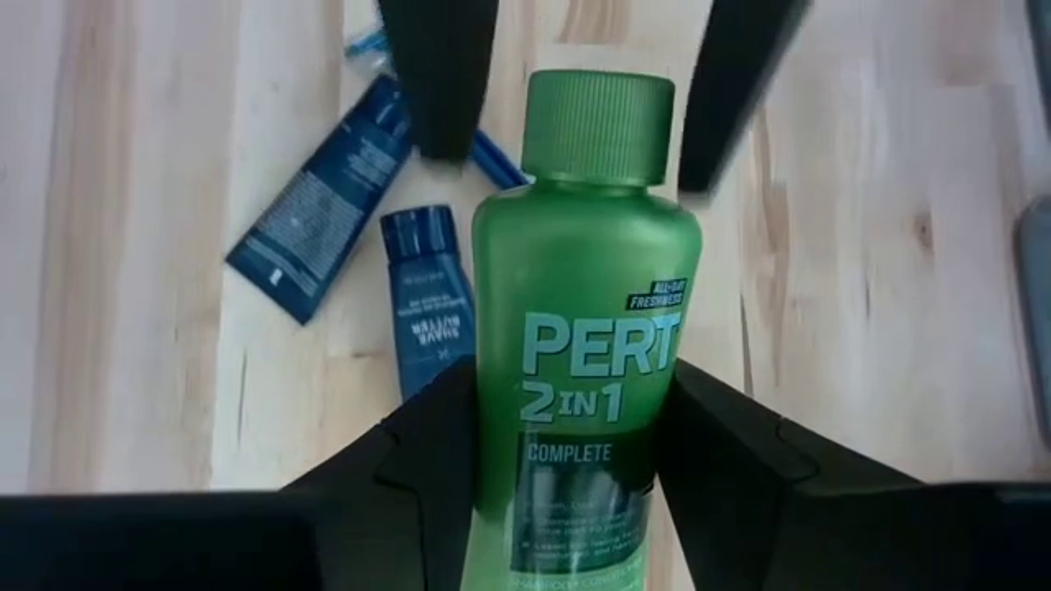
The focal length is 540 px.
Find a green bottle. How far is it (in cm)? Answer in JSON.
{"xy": [583, 314], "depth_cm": 8.1}
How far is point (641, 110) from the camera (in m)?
0.08
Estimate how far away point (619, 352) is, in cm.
8.2
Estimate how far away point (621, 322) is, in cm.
8.1
